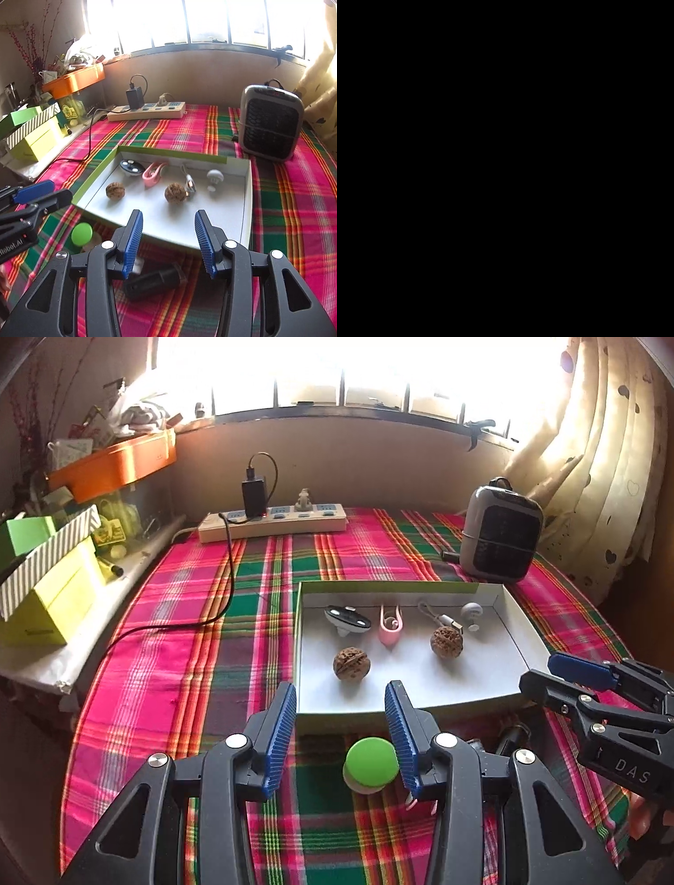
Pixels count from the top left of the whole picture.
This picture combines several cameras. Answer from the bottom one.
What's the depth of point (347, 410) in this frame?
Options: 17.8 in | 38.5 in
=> 17.8 in
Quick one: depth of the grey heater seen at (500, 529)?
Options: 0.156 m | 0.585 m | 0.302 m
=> 0.302 m
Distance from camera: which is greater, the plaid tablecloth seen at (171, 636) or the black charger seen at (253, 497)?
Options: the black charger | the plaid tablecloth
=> the black charger
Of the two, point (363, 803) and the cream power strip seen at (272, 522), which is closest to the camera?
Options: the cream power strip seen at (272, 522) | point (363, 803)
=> point (363, 803)
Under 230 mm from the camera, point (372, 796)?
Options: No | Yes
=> Yes
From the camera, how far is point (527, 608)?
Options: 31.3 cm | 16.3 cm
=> 31.3 cm
